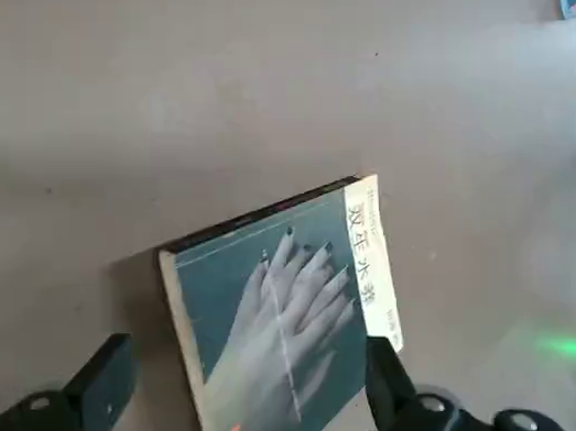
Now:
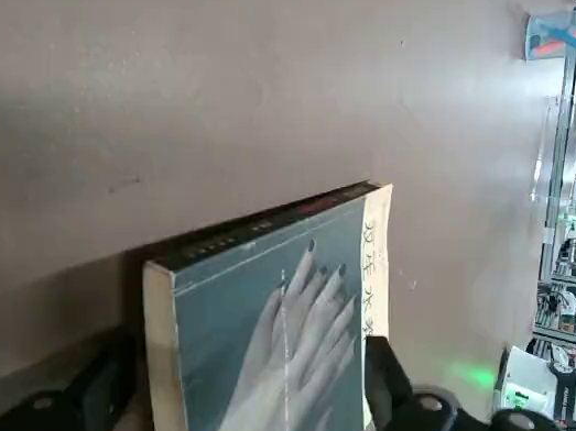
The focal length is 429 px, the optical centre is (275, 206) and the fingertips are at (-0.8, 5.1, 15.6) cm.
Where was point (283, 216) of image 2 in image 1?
[264, 212]
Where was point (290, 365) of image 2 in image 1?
[282, 316]
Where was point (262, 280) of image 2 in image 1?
[246, 257]
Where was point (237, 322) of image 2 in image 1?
[228, 284]
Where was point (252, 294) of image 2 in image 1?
[239, 265]
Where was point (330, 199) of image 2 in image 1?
[310, 195]
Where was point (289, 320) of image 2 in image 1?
[276, 284]
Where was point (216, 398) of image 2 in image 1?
[217, 333]
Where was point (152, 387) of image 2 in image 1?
[177, 330]
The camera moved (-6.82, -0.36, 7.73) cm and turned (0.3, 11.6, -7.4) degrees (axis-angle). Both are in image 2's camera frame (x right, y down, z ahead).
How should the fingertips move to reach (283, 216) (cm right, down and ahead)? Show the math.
In image 1: (264, 212)
Lens distortion: small
Corrected for the turn = (264, 212) rotated by (-0.3, -11.6, 7.4) degrees = (175, 207)
Shift in x = 175 - 283 = -108 px
Pixels from centre = 175 - 275 = -100 px
Depth = (focal length * move right - pixels from centre * move ahead) / shift = (429 * (-6.82) - (-100) * 7.73) / (-108) = (-2925.78 - (-773)) / (-108) = -2152.78 / (-108) = 19.9 cm
Right of the camera = (x - centre x) * depth / focal length = (283 - 275) * 19.9 / 429 = 0.4 cm
Down from the camera = (y - centre y) * depth / focal length = (216 - 206) * 19.9 / 429 = 0.5 cm
From the fingertips = (right, down, depth) - fingertips = (0.4, 0.5, 19.9) - (-0.8, 5.1, 15.6) = (1.2, -4.6, 4.3) cm
Between the fingers? no
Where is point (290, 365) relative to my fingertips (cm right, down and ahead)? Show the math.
In image 1: (282, 316)
Lens distortion: small
Corrected for the turn = (282, 316) rotated by (-0.3, -11.6, 7.4) degrees = (180, 315)
Shift in x = 180 - 290 = -110 px
Pixels from centre = 180 - 275 = -95 px
Depth = (focal length * move right - pixels from centre * move ahead) / shift = (429 * (-6.82) - (-95) * 7.73) / (-110) = (-2925.78 - (-734.35)) / (-110) = -2191.43 / (-110) = 19.9 cm
Right of the camera = (x - centre x) * depth / focal length = (290 - 275) * 19.9 / 429 = 0.7 cm
Down from the camera = (y - centre y) * depth / focal length = (365 - 206) * 19.9 / 429 = 7.4 cm
From the fingertips = (right, down, depth) - fingertips = (0.7, 7.4, 19.9) - (-0.8, 5.1, 15.6) = (1.5, 2.3, 4.3) cm
Between the fingers? no
